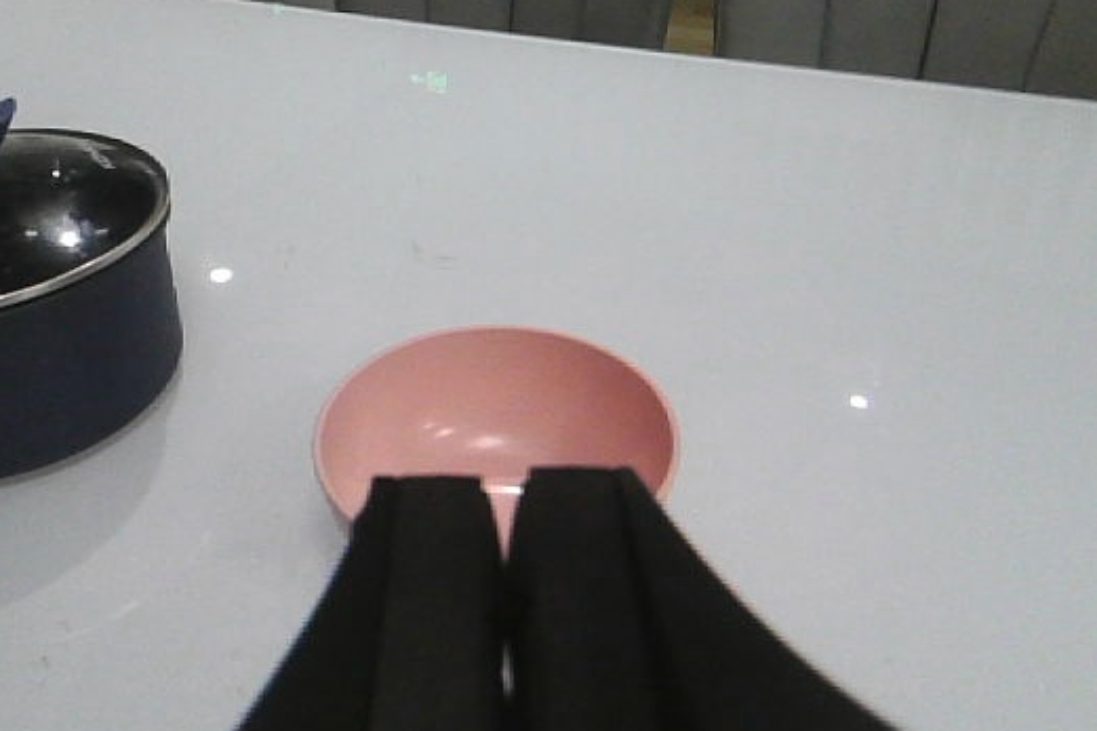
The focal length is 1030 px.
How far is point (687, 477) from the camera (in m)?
0.444
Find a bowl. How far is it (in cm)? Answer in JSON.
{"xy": [483, 401], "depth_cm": 43.9}
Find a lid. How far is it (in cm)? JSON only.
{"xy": [68, 201], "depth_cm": 46.6}
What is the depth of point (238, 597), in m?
0.389
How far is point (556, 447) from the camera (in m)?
0.430
